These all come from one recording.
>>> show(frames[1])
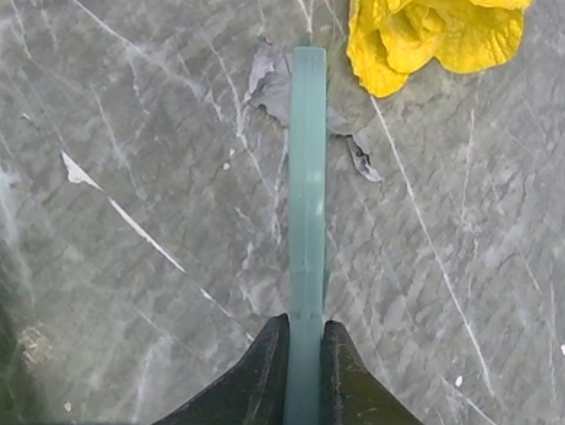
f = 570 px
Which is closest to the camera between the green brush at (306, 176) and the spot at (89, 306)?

The green brush at (306, 176)

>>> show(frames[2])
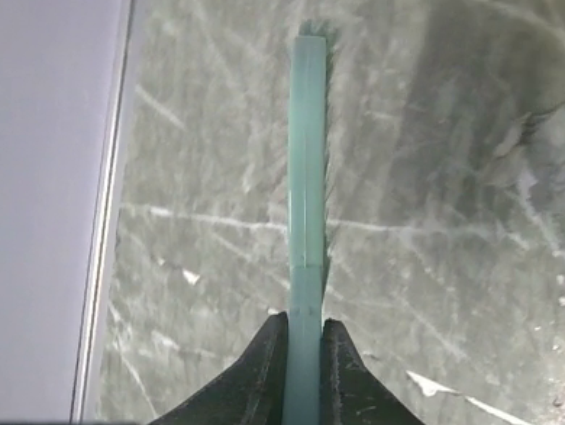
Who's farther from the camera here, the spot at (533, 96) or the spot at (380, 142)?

The spot at (380, 142)

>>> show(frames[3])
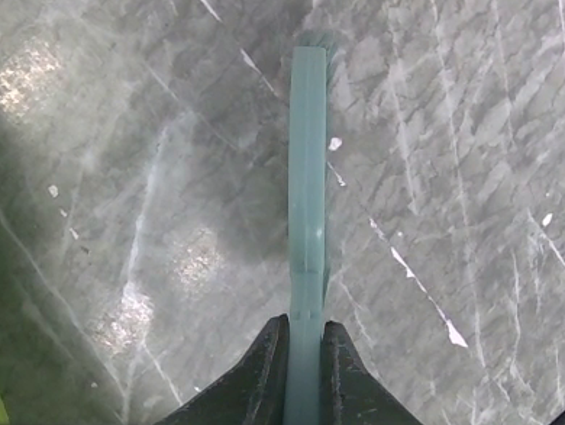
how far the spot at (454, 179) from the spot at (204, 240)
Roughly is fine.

Around 14 cm

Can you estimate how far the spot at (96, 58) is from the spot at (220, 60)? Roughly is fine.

Around 5 cm

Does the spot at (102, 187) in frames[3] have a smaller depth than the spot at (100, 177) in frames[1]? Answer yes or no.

Yes

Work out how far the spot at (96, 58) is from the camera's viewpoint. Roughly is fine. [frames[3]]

Around 25 cm

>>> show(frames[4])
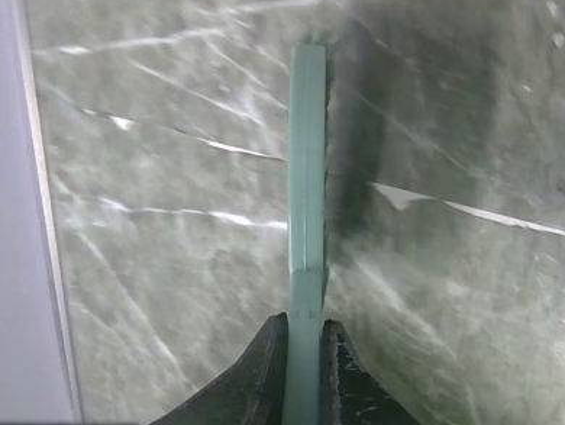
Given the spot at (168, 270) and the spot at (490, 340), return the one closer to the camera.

The spot at (490, 340)

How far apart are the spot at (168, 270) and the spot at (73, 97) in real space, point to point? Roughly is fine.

Around 13 cm

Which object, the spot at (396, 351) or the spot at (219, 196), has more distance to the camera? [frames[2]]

The spot at (219, 196)

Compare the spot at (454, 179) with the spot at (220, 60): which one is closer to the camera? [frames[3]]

The spot at (220, 60)

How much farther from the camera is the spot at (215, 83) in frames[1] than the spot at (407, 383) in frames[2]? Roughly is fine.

7 cm

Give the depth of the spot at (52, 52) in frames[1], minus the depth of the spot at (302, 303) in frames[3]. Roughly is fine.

22 cm

